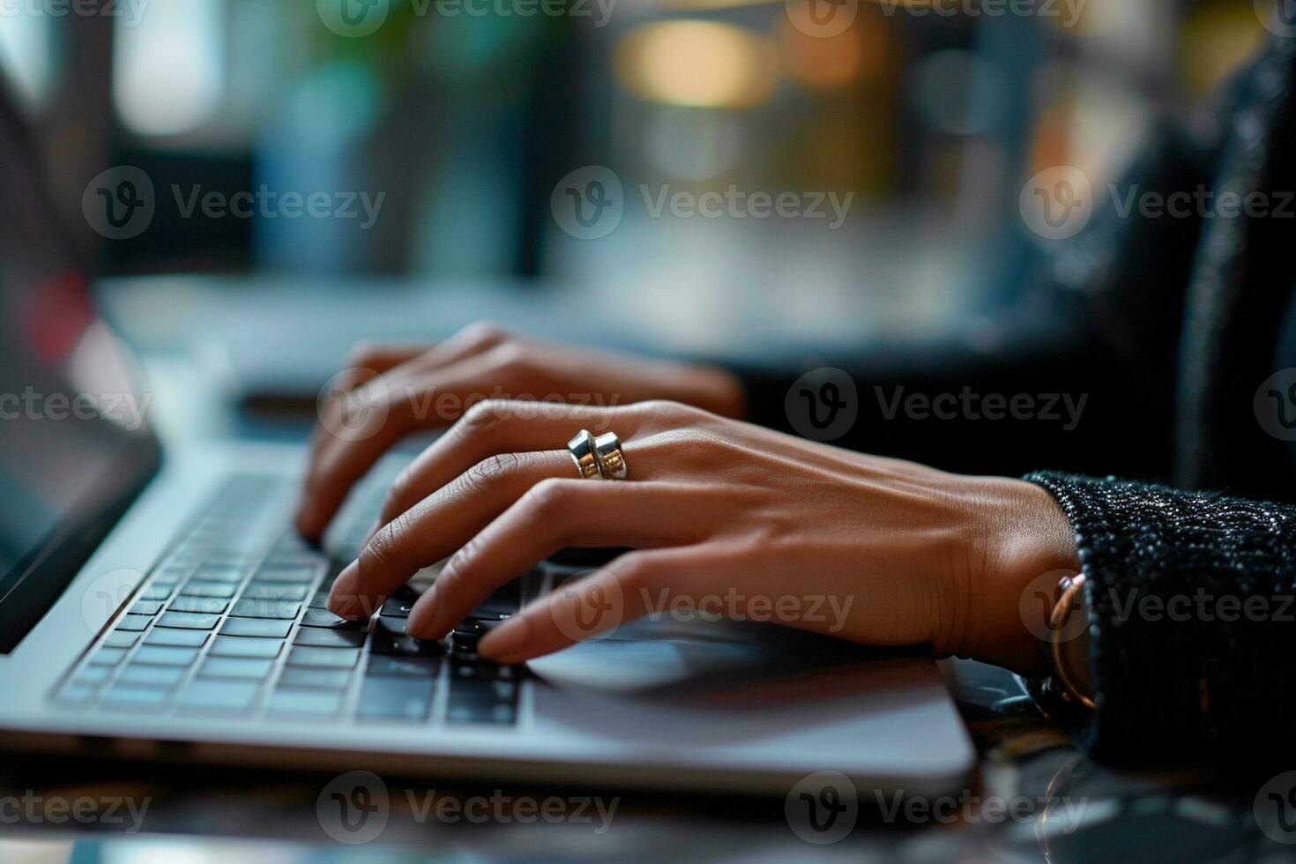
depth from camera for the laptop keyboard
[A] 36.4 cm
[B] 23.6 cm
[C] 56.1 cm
A
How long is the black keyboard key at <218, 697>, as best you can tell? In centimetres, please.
1.8 cm
